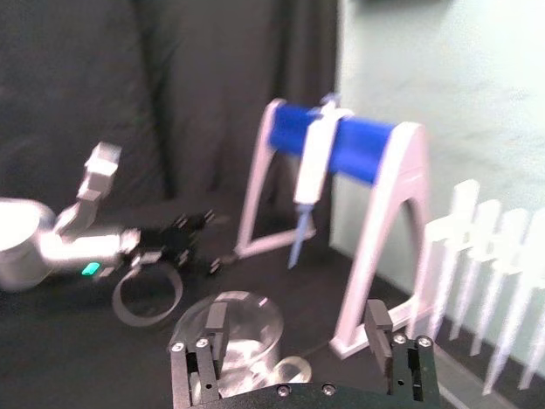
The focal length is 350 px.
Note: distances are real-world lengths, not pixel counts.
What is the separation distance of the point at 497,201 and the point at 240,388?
0.626 metres

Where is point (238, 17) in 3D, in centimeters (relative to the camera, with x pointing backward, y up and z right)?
(-81.8, 44.6, -8.0)

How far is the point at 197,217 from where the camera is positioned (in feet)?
1.700

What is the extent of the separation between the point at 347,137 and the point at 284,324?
27.5cm

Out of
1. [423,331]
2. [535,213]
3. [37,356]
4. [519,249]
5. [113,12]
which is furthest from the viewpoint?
[113,12]

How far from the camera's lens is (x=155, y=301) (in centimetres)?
52.4

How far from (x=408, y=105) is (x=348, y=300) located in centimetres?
56.6

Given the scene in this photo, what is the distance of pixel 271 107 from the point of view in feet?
1.908

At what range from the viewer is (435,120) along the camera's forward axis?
29.54 inches

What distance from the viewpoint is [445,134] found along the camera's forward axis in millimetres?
737

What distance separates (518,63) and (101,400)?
0.806 m

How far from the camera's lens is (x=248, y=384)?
0.288 meters

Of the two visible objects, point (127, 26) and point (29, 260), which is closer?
point (29, 260)

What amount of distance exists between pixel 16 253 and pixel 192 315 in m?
0.236

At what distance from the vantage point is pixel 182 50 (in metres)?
0.801

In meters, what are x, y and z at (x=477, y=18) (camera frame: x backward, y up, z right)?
(-0.642, 0.348, 0.384)

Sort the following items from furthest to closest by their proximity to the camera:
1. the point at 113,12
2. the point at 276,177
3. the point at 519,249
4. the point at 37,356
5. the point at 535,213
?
the point at 276,177 → the point at 113,12 → the point at 535,213 → the point at 37,356 → the point at 519,249

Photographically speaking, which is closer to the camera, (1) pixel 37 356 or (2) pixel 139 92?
(1) pixel 37 356

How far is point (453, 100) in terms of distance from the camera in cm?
70.9

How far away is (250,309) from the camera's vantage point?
0.351 meters

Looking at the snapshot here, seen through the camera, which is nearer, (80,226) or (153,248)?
(80,226)

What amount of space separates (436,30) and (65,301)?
2.808ft

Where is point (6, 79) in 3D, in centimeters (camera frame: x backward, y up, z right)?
(-67.1, 24.7, -52.4)
